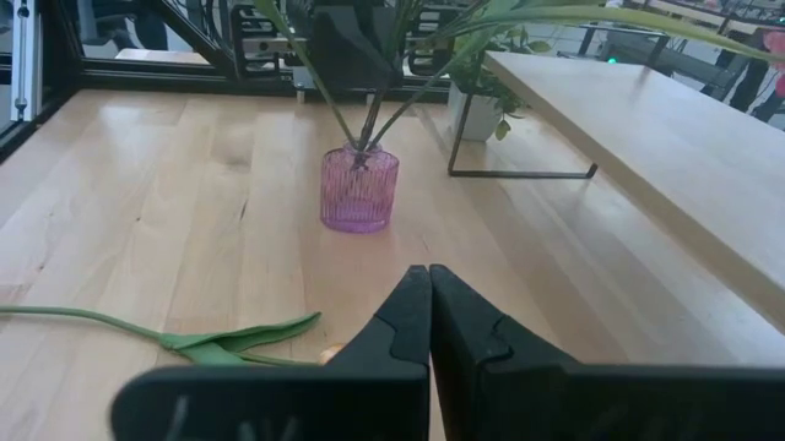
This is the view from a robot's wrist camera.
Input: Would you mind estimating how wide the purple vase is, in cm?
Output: The span of the purple vase from edge to edge is 5.9 centimetres.
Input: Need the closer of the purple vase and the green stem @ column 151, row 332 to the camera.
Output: Between the purple vase and the green stem @ column 151, row 332, the one that comes first in depth is the green stem.
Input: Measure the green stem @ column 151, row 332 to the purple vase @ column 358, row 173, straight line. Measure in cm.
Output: The estimated distance from the purple vase @ column 358, row 173 to the green stem @ column 151, row 332 is 18.1 centimetres.
